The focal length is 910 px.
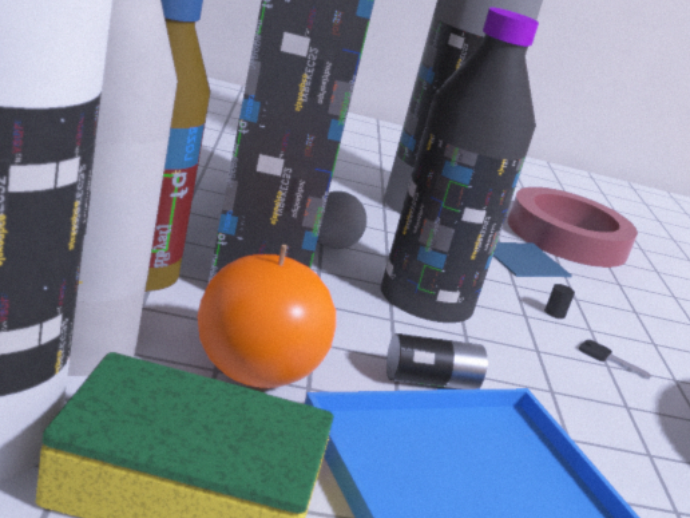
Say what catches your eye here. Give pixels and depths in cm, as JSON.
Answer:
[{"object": "battery", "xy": [436, 362], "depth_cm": 48.0}, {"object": "ball", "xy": [342, 221], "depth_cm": 60.9}, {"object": "sponge", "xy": [185, 459], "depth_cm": 33.8}, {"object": "key", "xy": [606, 354], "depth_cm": 57.6}]

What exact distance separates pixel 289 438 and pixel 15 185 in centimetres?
14.0

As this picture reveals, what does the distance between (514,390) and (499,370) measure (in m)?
0.044

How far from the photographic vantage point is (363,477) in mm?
404

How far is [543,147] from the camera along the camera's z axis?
98.0 centimetres

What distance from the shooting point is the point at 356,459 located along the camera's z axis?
41.5 cm

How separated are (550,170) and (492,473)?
0.575 m

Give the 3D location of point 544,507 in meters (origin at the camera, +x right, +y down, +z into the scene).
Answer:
(0.093, 0.115, 0.413)

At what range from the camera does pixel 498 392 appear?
1.578ft

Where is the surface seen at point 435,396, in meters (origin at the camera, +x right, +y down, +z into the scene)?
(0.047, 0.071, 0.466)

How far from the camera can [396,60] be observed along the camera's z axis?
94.5cm

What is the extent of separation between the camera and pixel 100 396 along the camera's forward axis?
0.362 meters

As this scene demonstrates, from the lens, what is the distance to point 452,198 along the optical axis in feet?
1.755

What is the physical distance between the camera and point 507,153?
52.5 cm
